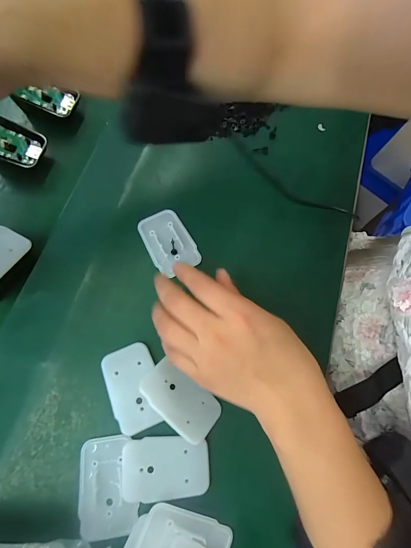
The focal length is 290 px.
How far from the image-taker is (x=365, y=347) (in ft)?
0.97

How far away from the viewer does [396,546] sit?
17.2 cm

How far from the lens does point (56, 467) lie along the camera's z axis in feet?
0.77

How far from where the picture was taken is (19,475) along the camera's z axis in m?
0.23

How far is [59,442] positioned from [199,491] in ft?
0.40

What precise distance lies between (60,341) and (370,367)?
29.6cm

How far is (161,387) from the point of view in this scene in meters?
0.25

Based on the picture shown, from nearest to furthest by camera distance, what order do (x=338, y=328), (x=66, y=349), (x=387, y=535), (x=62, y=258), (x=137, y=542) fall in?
1. (x=387, y=535)
2. (x=137, y=542)
3. (x=66, y=349)
4. (x=62, y=258)
5. (x=338, y=328)

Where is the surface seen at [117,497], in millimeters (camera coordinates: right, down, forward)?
(-69, 176, 229)

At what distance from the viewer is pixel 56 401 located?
249 millimetres

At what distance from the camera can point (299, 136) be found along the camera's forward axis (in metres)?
0.35

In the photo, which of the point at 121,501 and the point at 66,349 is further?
the point at 66,349

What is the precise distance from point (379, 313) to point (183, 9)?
0.987 feet

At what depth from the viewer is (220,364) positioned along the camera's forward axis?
19.8 centimetres

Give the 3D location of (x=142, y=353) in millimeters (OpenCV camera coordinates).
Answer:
(-57, 71, 261)

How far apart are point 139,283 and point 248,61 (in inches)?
8.30

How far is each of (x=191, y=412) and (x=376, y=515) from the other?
5.42 inches

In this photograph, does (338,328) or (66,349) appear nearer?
(66,349)

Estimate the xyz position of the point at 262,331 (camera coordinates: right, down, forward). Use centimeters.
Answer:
(3.8, 3.8, 19.5)

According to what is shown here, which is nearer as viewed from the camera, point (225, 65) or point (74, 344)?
point (225, 65)

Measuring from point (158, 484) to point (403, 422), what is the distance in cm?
22.6

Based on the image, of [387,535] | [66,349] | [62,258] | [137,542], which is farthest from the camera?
[62,258]

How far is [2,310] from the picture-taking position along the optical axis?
276 millimetres
